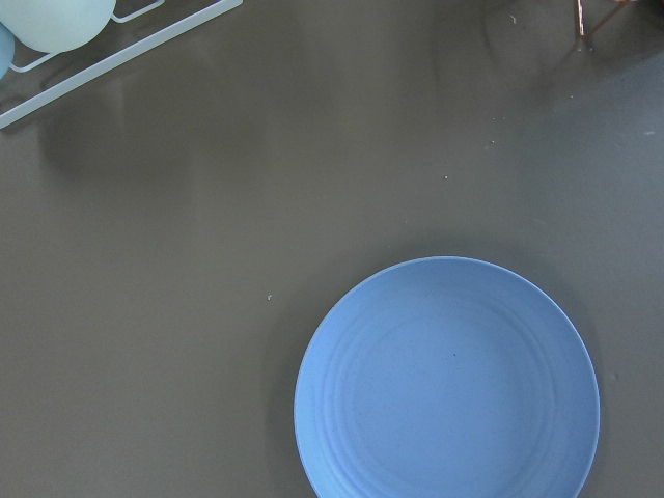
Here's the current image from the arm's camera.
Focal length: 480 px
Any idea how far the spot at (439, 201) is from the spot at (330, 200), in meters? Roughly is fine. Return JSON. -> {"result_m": 0.09}
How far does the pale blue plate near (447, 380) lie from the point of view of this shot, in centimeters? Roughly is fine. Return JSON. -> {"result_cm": 38}
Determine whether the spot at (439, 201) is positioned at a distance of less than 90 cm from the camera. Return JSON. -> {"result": true}
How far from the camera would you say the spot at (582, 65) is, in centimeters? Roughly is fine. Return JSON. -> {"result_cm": 41}
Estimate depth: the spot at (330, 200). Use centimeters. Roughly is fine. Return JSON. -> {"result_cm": 39}
